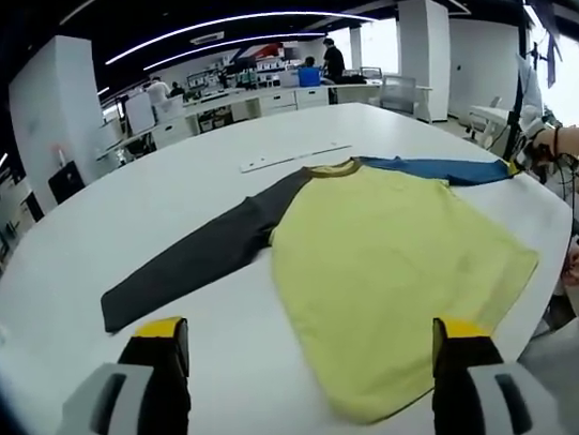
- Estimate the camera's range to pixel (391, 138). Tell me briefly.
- It's about 59.5 cm away.
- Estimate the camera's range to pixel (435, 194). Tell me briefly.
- It's about 33.9 cm away.
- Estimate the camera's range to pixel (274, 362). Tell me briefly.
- It's about 17.7 cm away.
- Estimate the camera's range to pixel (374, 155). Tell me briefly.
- It's about 50.1 cm away.
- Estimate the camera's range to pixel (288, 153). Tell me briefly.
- It's about 56.5 cm away.
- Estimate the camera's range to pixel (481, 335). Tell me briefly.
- It's about 5.9 cm away.
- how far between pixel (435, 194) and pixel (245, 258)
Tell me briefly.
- It comes to 33.2 cm.
